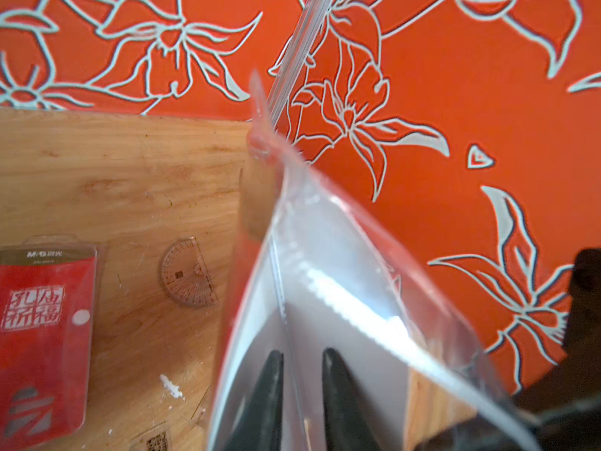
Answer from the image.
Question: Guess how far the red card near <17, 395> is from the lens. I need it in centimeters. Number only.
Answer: 19.6

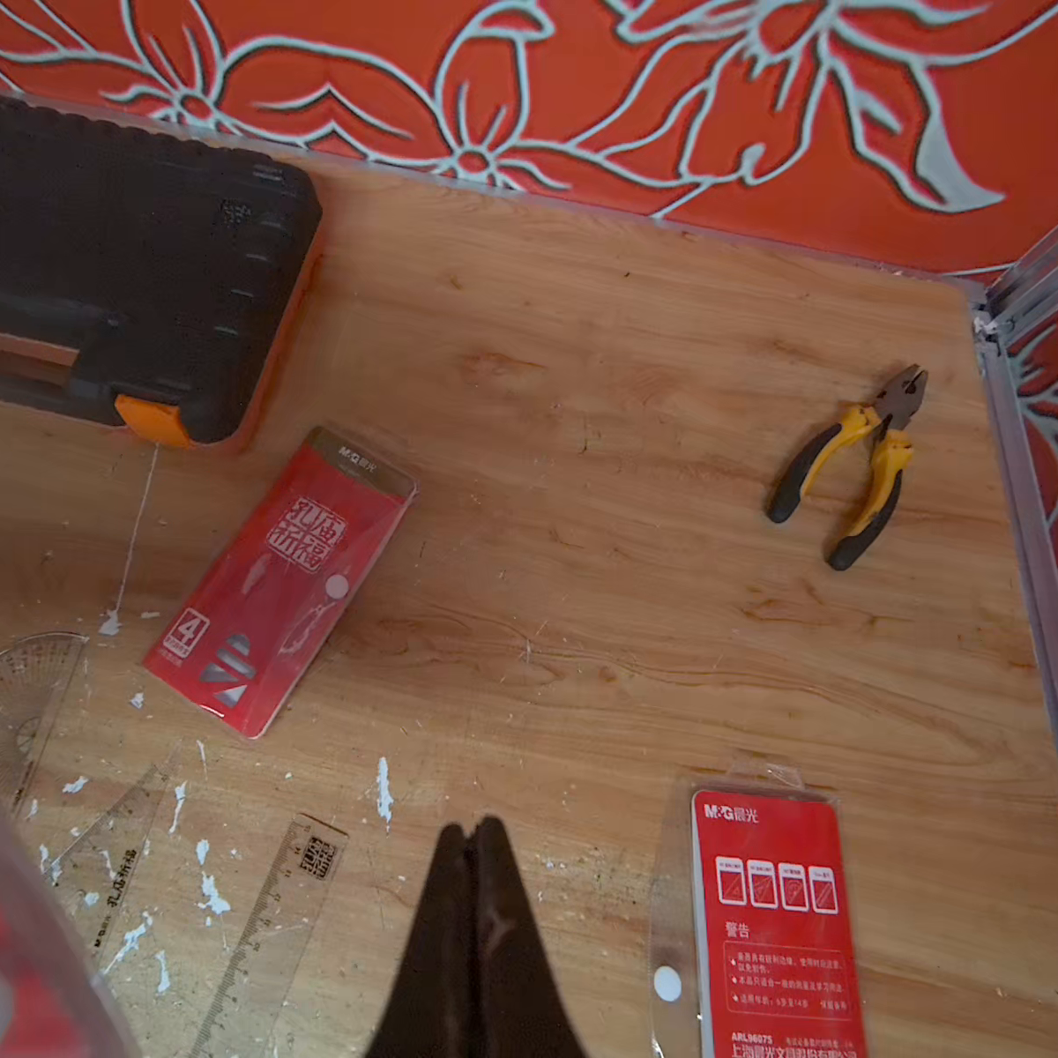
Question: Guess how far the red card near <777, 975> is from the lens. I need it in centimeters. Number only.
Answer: 28.3

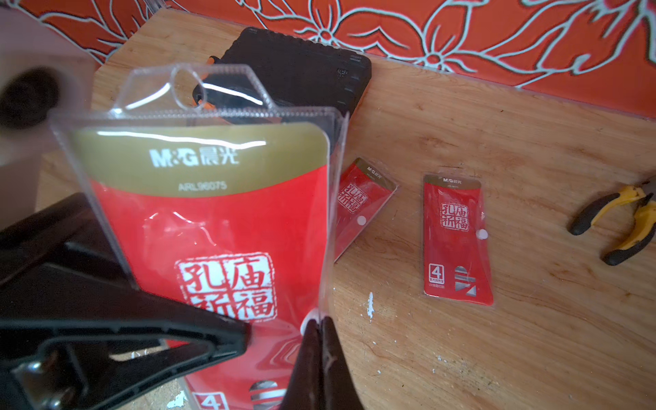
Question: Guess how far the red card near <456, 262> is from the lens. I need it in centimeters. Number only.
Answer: 29.8

